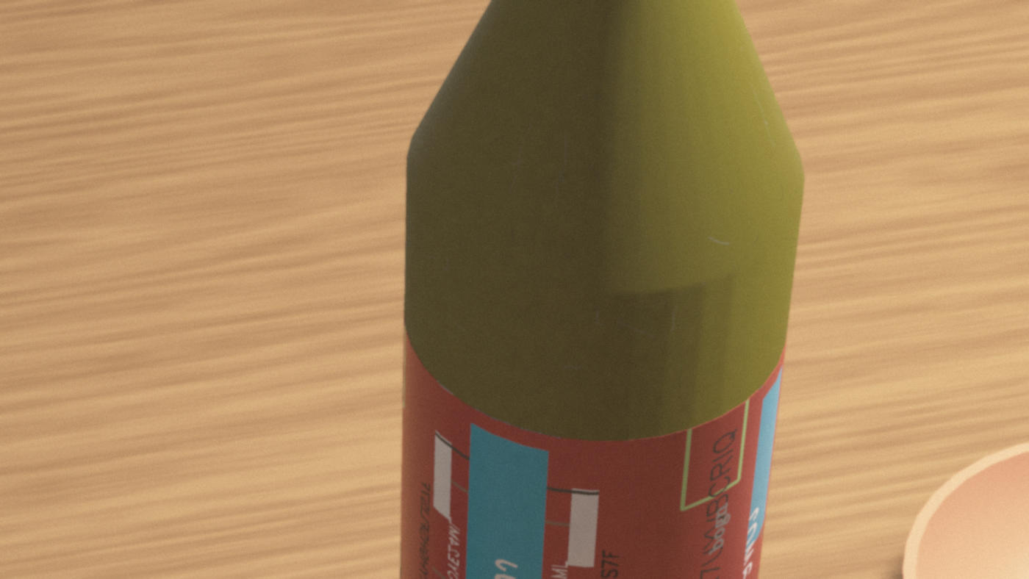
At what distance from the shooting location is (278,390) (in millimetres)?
799

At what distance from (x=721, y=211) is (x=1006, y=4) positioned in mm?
440

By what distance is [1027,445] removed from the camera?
749 mm

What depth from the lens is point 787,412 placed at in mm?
799

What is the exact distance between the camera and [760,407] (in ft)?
1.901

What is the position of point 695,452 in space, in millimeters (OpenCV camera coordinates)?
(35, 31, 570)

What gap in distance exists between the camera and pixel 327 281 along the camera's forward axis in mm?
836

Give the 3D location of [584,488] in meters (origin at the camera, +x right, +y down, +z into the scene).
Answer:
(0.013, 0.038, 0.570)

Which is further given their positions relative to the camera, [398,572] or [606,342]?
[398,572]

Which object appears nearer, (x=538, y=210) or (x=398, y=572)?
(x=538, y=210)

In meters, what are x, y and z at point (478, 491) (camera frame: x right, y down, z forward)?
(-0.007, 0.039, 0.580)

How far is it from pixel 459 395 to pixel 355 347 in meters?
0.246

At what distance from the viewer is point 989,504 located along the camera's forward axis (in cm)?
74.5

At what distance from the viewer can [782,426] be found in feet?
2.607

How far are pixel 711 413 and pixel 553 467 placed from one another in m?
0.032

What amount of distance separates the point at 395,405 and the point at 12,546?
11.1 centimetres

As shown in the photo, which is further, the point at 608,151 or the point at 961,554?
the point at 961,554

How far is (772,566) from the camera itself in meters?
0.753

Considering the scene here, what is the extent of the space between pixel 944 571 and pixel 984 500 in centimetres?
2.4

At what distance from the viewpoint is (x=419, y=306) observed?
571 mm

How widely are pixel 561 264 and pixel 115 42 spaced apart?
0.413 metres
